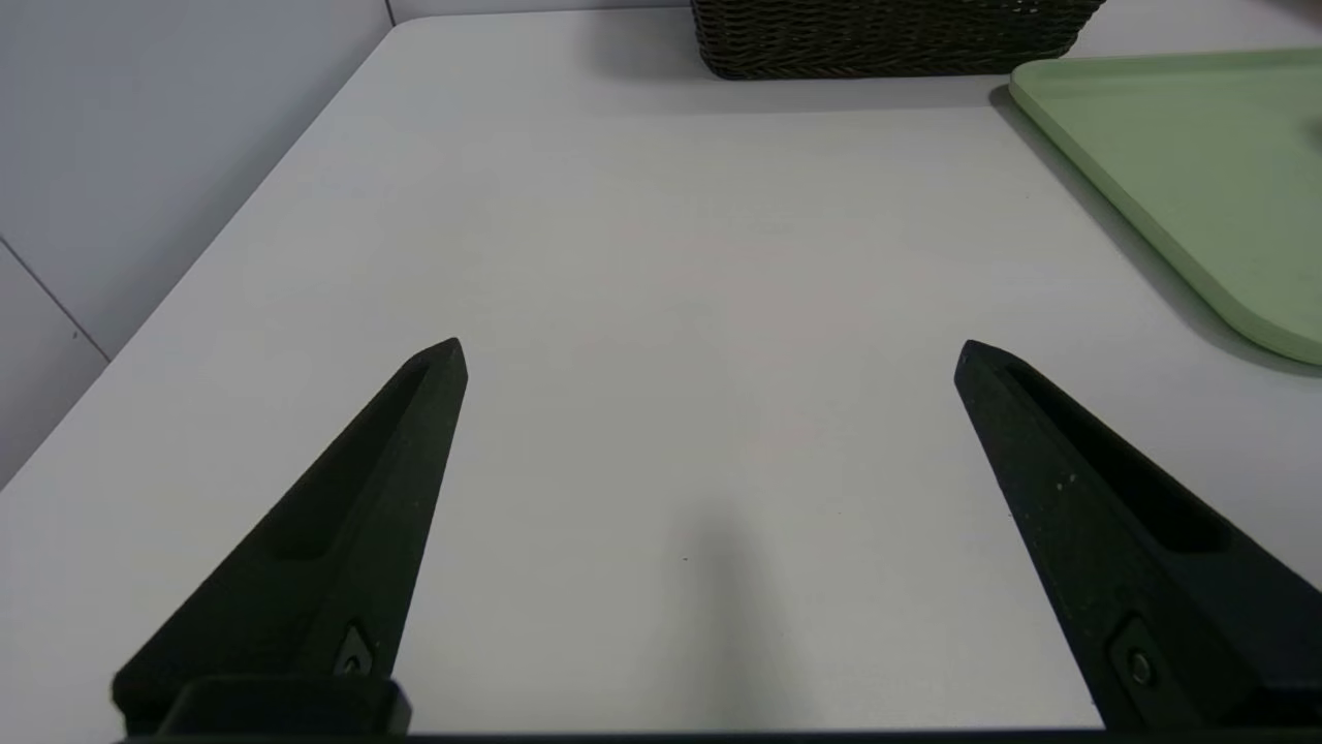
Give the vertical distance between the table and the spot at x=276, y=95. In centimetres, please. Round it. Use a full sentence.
Relative to the table, the height of the spot at x=276, y=95 is 2 centimetres.
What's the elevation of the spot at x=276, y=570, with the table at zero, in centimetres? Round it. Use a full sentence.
Relative to the table, the height of the spot at x=276, y=570 is 11 centimetres.
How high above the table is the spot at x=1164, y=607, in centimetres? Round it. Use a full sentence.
Measured up from the table, the spot at x=1164, y=607 is at 11 centimetres.
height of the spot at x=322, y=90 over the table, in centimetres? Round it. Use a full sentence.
The spot at x=322, y=90 is 0 centimetres above the table.
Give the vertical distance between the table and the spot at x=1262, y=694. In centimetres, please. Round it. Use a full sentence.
The spot at x=1262, y=694 is 11 centimetres above the table.
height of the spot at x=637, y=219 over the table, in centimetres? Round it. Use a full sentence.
The spot at x=637, y=219 is 0 centimetres above the table.
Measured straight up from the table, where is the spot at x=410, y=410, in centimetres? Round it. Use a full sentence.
Relative to the table, the height of the spot at x=410, y=410 is 11 centimetres.
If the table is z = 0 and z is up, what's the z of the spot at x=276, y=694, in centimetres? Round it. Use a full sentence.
Relative to the table, the height of the spot at x=276, y=694 is 12 centimetres.
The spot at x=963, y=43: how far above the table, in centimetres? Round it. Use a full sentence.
The spot at x=963, y=43 is 2 centimetres above the table.
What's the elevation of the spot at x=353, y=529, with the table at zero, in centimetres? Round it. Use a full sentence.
Relative to the table, the height of the spot at x=353, y=529 is 11 centimetres.
